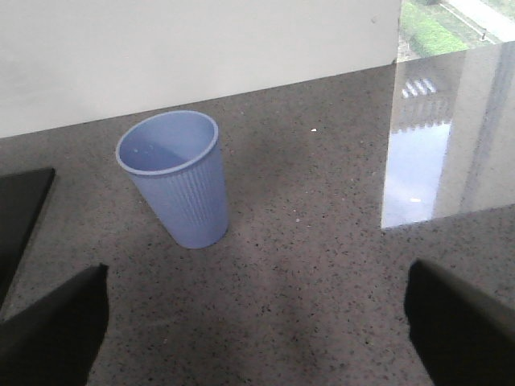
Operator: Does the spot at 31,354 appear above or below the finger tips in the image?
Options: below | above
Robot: below
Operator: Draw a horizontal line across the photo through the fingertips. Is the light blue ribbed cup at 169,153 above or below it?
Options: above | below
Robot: above
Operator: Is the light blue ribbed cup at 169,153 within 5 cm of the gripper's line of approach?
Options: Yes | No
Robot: No
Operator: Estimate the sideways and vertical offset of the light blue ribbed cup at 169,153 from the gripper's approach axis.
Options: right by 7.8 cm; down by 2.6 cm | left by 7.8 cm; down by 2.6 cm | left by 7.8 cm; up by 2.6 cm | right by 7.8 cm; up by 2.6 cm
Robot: left by 7.8 cm; down by 2.6 cm
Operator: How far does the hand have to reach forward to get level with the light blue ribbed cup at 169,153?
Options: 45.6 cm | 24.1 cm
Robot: 24.1 cm
